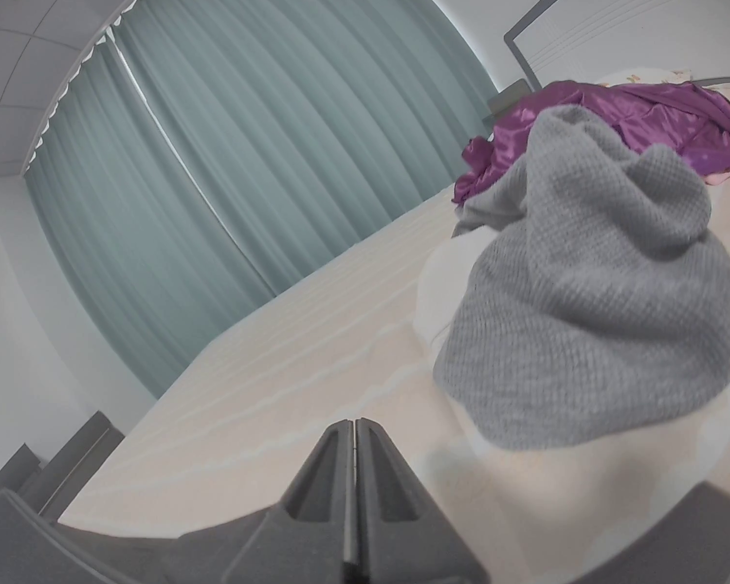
The camera is separated from point x=251, y=282 by 143.7cm.
Measured from the camera, point x=229, y=447 is 22.2cm away.
The camera sees point x=488, y=456 at a depth of 10.1cm.
Along the camera's viewing axis, point x=426, y=99 is 114.6cm out.
